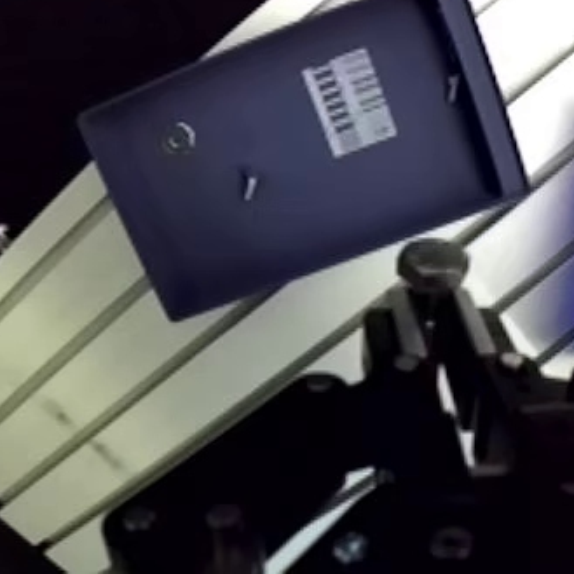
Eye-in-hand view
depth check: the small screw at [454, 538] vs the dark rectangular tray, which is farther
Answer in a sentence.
That's the dark rectangular tray.

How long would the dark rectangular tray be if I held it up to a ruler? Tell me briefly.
20.7 cm end to end.

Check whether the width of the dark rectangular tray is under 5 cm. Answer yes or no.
No

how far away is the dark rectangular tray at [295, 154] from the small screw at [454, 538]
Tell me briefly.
Straight line: 29.6 cm.

